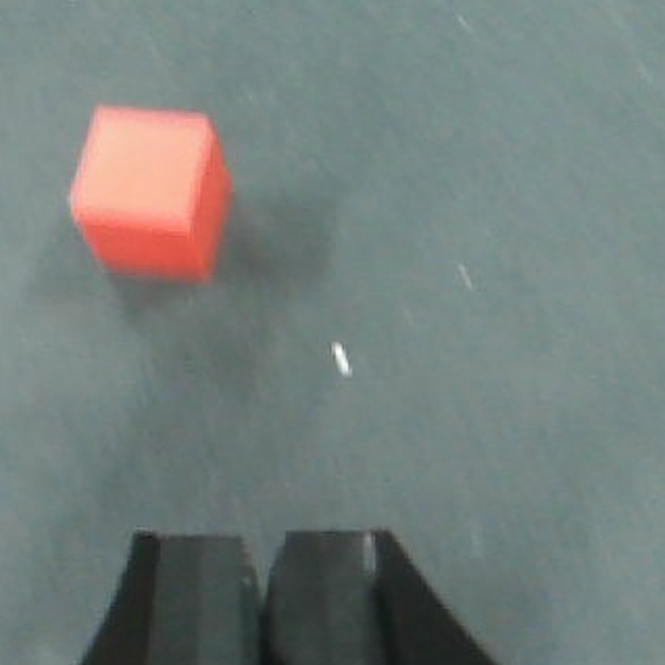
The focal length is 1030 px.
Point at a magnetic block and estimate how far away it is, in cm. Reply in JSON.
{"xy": [153, 190], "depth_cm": 28.8}
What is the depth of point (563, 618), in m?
0.26
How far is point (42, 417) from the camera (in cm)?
29.8
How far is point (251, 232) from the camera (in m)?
0.32
